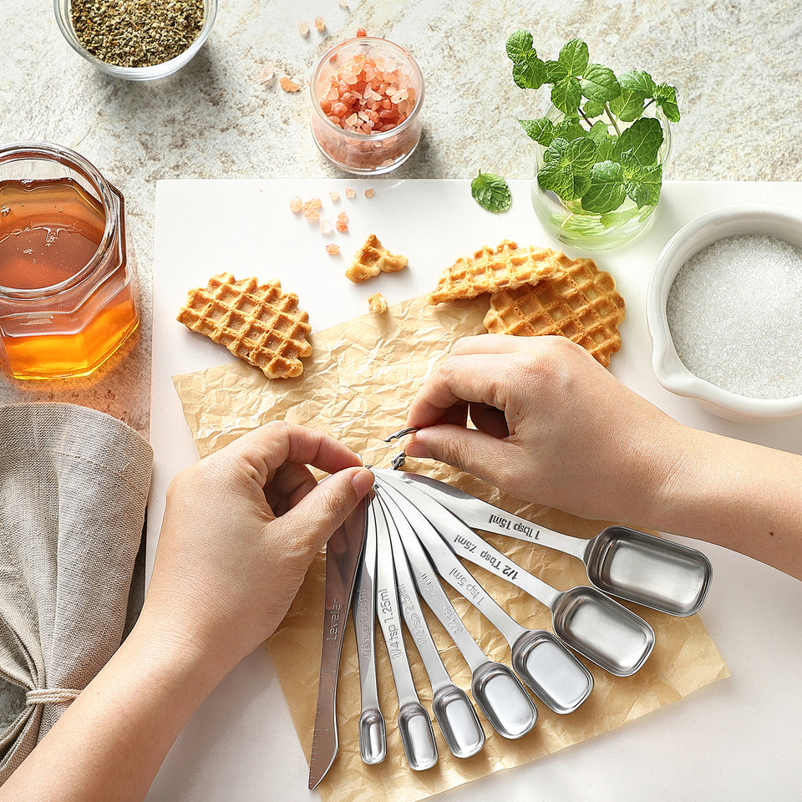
How much jaw opening does the fresh mint sprig require?
[1] 0.7 cm [2] 6.8 cm [3] 1.6 cm [4] 3.3 cm
2
What width must the gripper clear to close on the glass jar of pink salt near (x=366, y=104)?
[1] 8.2 cm [2] 13.2 cm [3] 5.2 cm
3
Estimate the small glass bowl near (x=357, y=143)'s real width, not how big it looks in the image.
[1] 24.9 cm [2] 5.1 cm [3] 11.3 cm
2
What is the longest dimension of the stainless steel measuring spoon set?
[1] 31.1 cm [2] 17.7 cm [3] 54.7 cm
2
how long is the thing, the measuring spoon near (x=599, y=554)
[1] 15.4 cm [2] 9.6 cm
1
Could you tell me how long the broken waffle piece near (x=496, y=271) is in the real world?
[1] 6.8 cm [2] 4.1 cm
1
